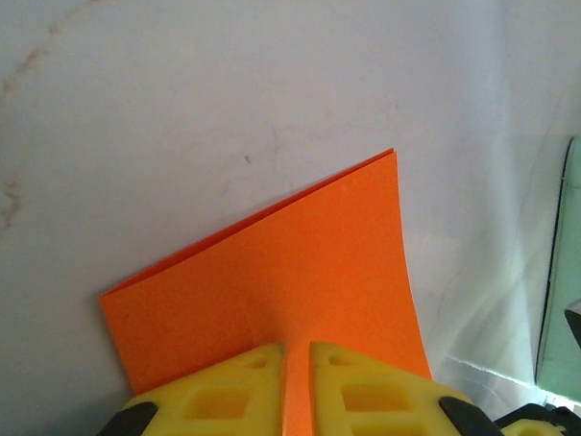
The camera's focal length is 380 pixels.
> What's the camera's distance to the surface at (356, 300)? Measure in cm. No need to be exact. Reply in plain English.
Looking through the camera, the surface at (356, 300) is about 12 centimetres away.
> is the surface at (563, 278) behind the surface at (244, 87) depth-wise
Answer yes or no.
Yes.
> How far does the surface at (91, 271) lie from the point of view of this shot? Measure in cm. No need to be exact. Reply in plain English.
The camera sees the surface at (91, 271) at a depth of 6 centimetres.
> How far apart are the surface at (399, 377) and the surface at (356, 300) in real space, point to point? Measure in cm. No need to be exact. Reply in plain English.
distance from the surface at (399, 377) to the surface at (356, 300) is roughly 5 centimetres
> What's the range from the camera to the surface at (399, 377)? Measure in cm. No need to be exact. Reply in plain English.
The depth of the surface at (399, 377) is 7 centimetres.
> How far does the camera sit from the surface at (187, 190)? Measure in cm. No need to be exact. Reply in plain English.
The range from the camera to the surface at (187, 190) is 7 centimetres.
